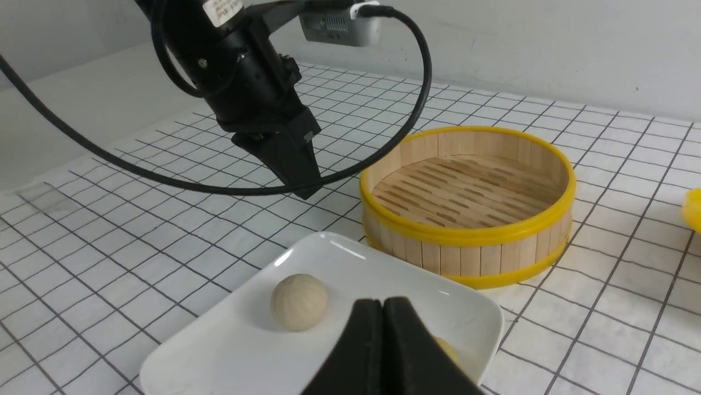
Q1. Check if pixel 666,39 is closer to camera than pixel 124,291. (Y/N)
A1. N

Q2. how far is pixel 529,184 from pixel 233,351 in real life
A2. 35.8 cm

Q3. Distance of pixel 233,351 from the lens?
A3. 44.2 cm

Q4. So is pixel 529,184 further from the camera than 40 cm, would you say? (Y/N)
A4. Y

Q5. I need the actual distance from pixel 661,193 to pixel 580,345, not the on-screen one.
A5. 25.4 cm

